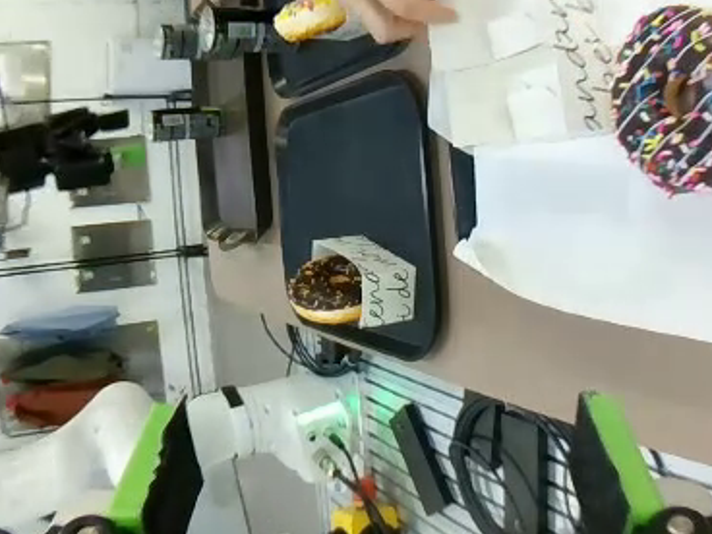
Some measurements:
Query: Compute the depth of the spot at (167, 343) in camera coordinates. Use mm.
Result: 4470 mm, roughly.
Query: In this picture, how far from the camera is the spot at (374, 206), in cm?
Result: It's 68.0 cm away.
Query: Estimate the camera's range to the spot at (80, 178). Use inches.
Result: That's 27.6 in.
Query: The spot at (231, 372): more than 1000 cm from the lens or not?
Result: Nope
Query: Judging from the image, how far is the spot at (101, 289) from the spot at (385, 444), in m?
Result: That's roughly 3.616 m.
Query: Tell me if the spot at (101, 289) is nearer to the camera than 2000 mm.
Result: Nope
